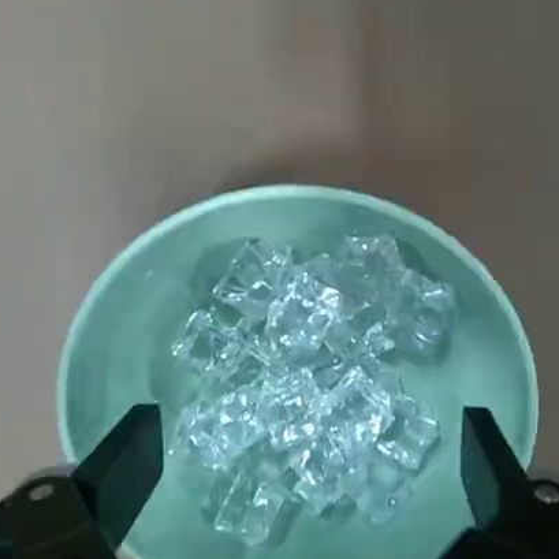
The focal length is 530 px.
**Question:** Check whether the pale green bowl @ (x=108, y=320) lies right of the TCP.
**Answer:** no

